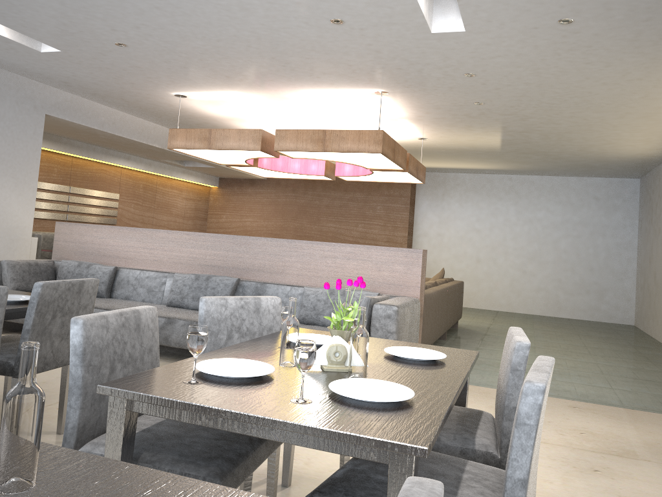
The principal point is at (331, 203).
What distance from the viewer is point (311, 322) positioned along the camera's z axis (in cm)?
451

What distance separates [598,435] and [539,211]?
7.41 metres

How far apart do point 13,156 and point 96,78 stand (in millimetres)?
1193

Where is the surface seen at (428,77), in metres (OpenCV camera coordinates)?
(0.85, -1.10, 5.00)

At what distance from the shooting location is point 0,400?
10.4 feet

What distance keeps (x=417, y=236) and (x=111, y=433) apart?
32.5 feet

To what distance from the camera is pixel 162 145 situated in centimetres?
832

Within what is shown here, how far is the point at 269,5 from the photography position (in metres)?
3.70

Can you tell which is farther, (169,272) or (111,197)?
(111,197)

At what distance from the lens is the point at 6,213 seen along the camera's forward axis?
5904 millimetres

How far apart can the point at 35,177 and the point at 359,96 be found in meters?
3.63

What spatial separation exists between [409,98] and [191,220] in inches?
270

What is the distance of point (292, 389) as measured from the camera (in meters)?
1.43

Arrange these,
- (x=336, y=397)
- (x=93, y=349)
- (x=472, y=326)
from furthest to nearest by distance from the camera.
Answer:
(x=472, y=326) → (x=93, y=349) → (x=336, y=397)

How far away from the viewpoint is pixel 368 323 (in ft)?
12.9

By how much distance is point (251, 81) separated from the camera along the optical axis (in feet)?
18.2

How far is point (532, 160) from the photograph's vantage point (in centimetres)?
885

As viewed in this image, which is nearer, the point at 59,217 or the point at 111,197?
the point at 59,217

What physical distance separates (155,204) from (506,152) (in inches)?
240

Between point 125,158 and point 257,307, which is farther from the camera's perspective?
point 125,158

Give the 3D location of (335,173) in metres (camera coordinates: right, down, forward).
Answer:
(0.06, -0.41, 7.70)

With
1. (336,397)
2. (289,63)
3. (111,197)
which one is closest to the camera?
(336,397)

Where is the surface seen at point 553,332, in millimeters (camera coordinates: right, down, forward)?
(3098, 1790, 7951)
